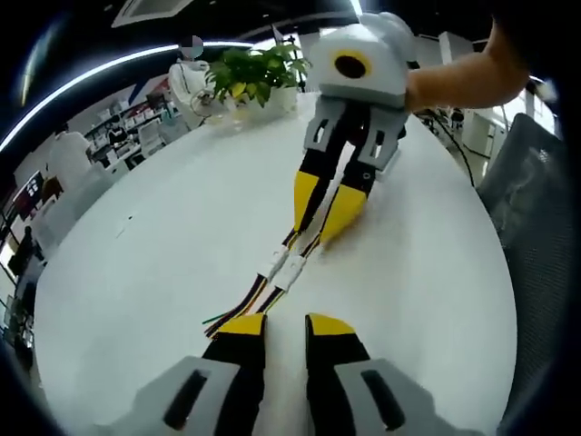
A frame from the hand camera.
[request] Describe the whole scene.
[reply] A white table fills most of the view, with an open yellow-tipped gripper at the bottom edge and a second, similar gripper across from it over some wires with white connectors. Someone's arm reaches in to the second gripper from the right, and a leafy green plant in a white pot stands at the back. Beyond the table is a bright indoor space with shelves, furniture and strip lights on a dark ceiling.
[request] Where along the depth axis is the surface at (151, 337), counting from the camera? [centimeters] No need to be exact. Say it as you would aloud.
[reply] Twelve centimetres
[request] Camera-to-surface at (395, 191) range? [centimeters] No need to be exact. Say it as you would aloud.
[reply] Twenty-one centimetres
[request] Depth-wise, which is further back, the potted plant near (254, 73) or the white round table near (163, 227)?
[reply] The potted plant
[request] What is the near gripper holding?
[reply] The near gripper's jaws are open and hold nothing, though some wires lie just beyond its tips.
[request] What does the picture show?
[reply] Two yellow-tipped grippers are at a white table with thin colored wires joined by white connectors between them, in an office-like room.
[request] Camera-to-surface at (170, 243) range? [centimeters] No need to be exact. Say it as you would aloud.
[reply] Twenty-one centimetres
